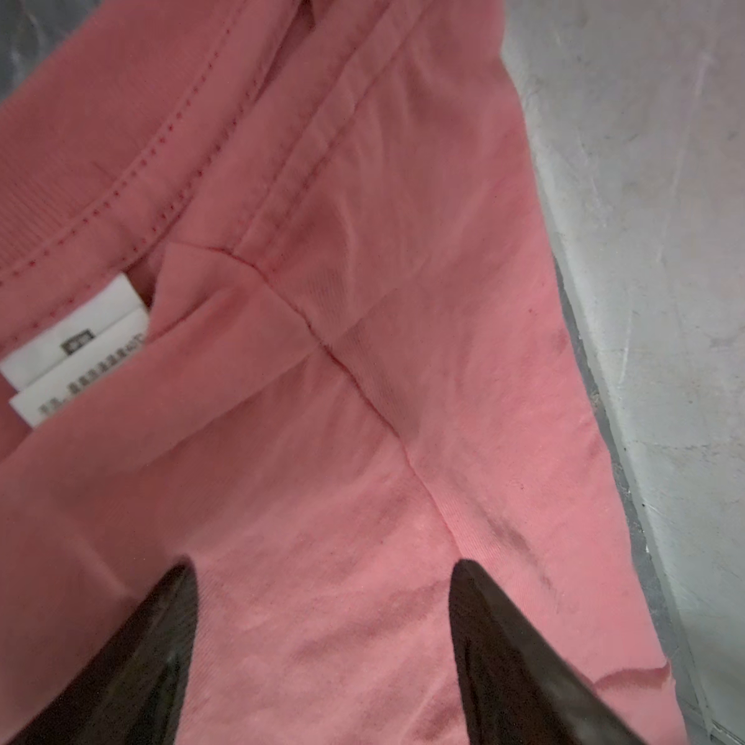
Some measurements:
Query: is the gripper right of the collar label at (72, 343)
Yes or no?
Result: Yes
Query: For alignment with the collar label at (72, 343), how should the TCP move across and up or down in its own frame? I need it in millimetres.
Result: Left 46 millimetres, up 55 millimetres
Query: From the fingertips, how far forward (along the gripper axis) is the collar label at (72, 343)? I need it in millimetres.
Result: About 9 millimetres
